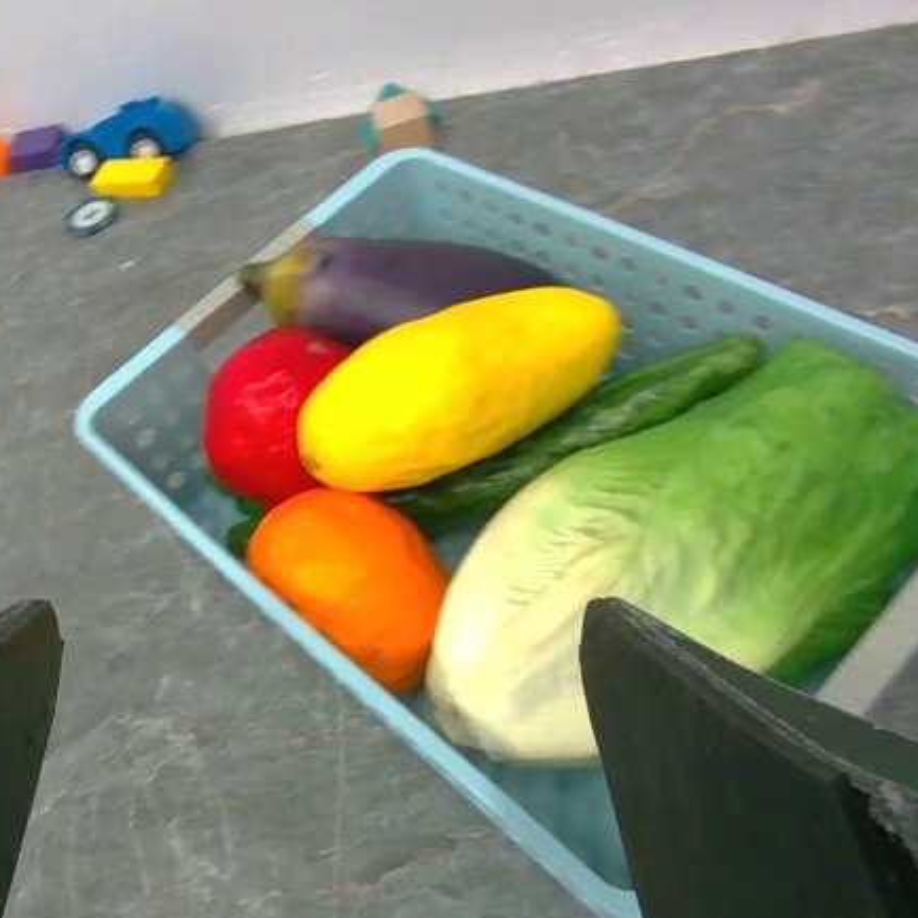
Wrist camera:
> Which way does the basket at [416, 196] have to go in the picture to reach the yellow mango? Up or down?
down
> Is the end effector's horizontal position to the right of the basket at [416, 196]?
No
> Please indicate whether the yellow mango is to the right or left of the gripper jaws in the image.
right
